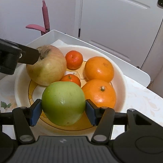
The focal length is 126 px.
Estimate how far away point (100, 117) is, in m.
0.093
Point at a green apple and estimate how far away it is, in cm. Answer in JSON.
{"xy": [63, 102], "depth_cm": 11.6}
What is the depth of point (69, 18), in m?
1.158
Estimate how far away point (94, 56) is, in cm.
26.9
